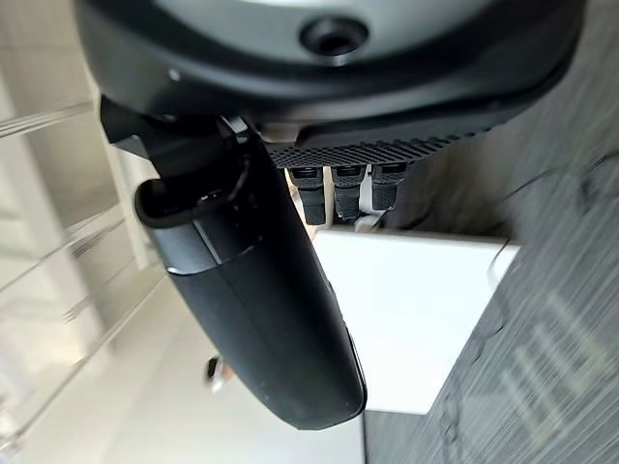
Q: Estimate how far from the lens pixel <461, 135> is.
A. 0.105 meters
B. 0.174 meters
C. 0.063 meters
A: C. 0.063 meters
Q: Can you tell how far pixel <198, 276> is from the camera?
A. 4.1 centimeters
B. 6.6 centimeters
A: B. 6.6 centimeters
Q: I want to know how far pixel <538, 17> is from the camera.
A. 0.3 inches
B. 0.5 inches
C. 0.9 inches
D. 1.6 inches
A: D. 1.6 inches
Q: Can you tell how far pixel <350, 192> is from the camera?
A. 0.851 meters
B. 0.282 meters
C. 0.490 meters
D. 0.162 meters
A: D. 0.162 meters
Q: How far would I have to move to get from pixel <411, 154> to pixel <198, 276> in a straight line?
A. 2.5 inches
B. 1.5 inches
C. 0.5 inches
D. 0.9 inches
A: A. 2.5 inches
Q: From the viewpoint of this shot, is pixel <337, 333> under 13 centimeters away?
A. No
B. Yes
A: B. Yes
